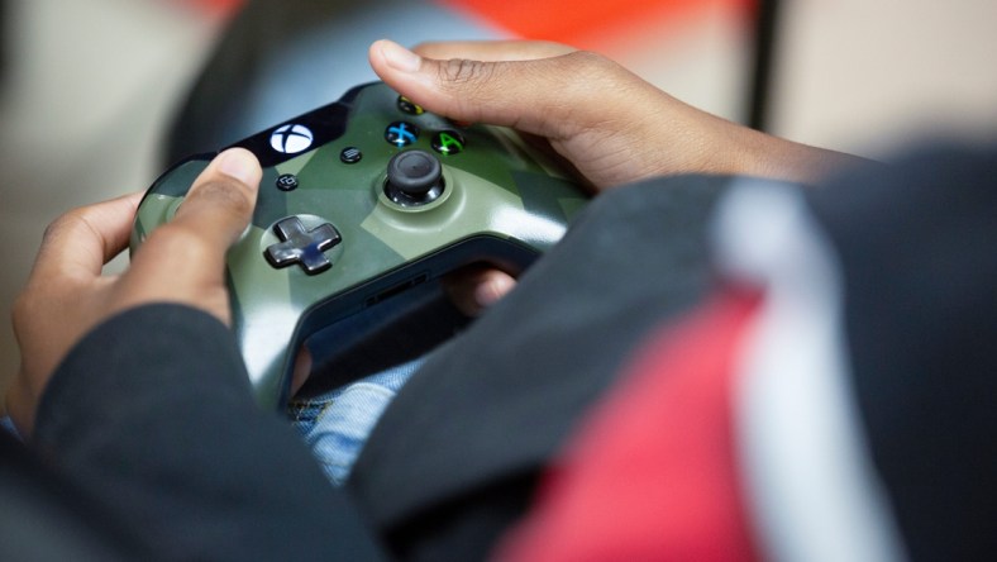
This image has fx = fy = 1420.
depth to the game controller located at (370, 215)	44.5cm
